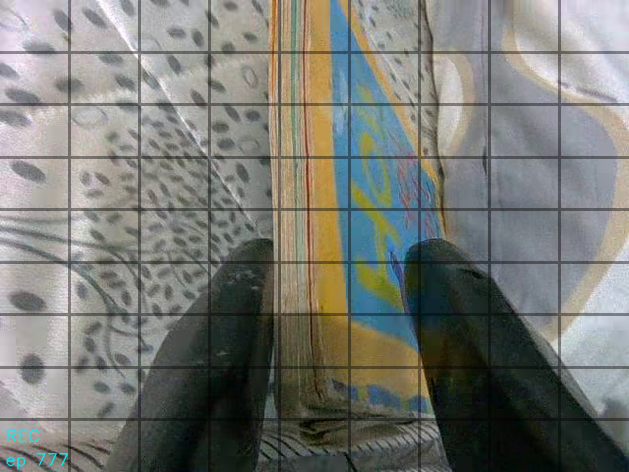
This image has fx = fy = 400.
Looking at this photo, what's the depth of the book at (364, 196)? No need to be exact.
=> 14 cm.
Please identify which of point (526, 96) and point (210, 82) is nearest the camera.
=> Point (210, 82).
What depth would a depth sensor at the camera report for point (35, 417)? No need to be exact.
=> 10 cm.
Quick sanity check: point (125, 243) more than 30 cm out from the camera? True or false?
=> False.
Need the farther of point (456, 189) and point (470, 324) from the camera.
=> Point (456, 189).
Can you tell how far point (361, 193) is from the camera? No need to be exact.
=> 14 cm.
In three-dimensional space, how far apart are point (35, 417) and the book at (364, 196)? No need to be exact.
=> 11 cm.
